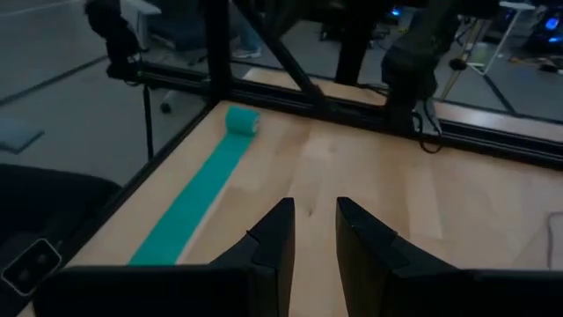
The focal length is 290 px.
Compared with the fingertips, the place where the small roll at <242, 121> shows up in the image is higher.
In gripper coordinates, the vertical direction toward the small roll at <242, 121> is down.
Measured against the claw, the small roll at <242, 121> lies left.
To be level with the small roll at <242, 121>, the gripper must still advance 40.3cm.
